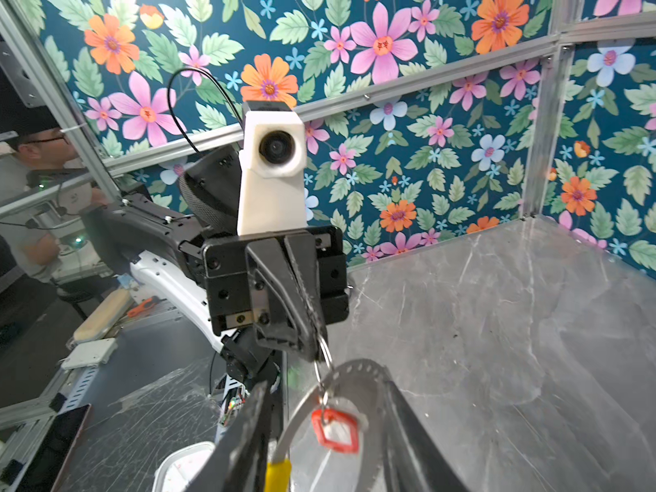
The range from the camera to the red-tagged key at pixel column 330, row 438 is 6.8 cm.
